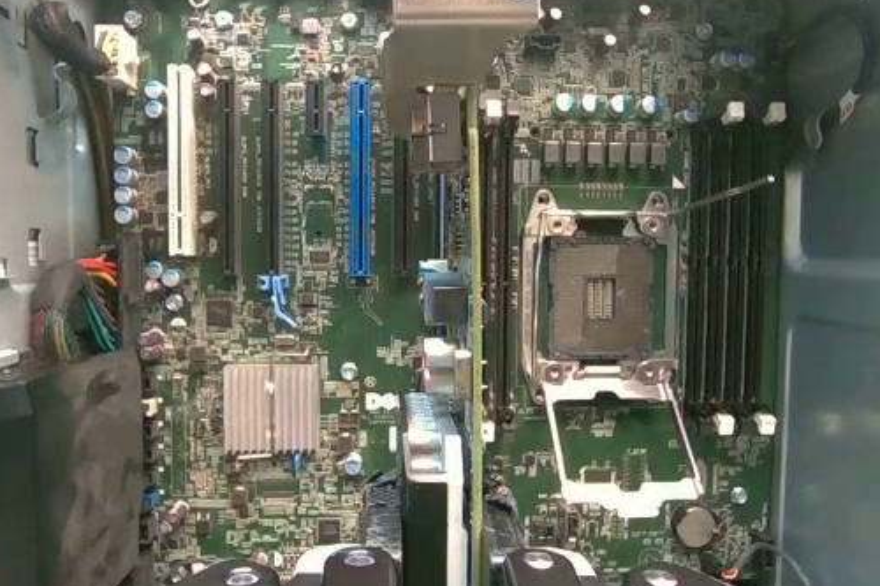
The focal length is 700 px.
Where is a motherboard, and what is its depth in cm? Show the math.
Position in the image: (289, 229)
Endpoints: (141, 298), (775, 261)
Span in pixels = √((775 - 141)² + (298 - 261)²) = 635 px
Physical span ≈ 30.6 cm
Distance = focal length · physical span / span in pixels = 700 · 30.6 / 635 = 33.7 cm
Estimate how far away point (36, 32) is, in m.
0.257
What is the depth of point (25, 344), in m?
0.255
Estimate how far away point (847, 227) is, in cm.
29.6
